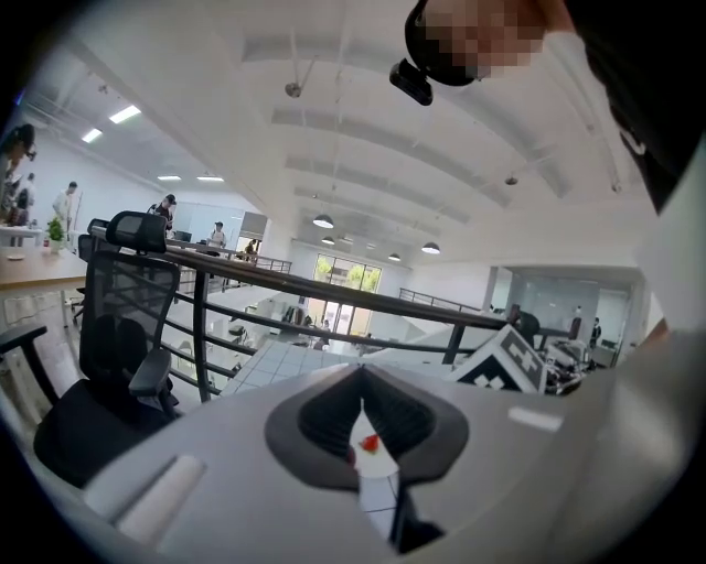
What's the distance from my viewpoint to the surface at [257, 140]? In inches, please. The camera is 91.5 inches from the surface at [257, 140].
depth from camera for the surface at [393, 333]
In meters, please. 6.713 meters.
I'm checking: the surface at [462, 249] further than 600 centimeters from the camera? Nope.
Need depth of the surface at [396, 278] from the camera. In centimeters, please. Around 656.3 centimeters.
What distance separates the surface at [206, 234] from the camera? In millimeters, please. Close to 4043 millimeters.
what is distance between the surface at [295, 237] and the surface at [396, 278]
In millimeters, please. Around 4468 millimeters, point to point.
